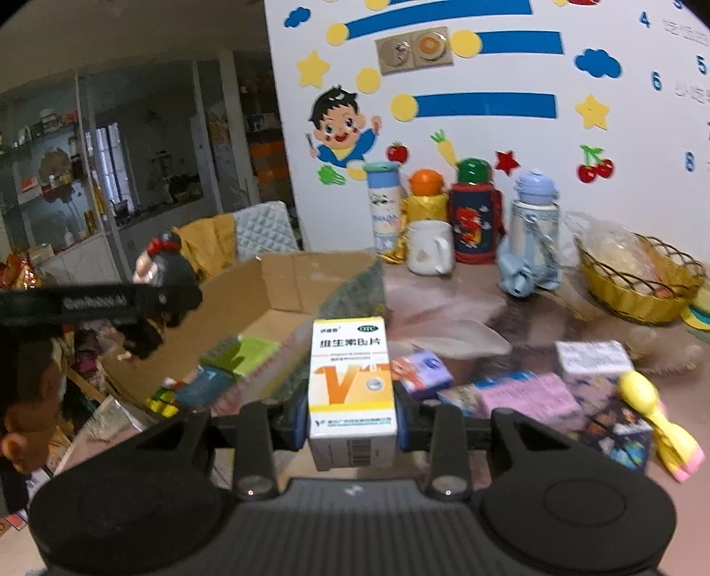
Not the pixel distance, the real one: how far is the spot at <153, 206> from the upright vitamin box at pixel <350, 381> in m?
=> 4.518 metres
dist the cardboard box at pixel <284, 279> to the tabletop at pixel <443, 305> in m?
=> 0.247 metres
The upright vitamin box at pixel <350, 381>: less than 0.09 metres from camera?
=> no
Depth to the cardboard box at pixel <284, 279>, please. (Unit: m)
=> 0.497 metres
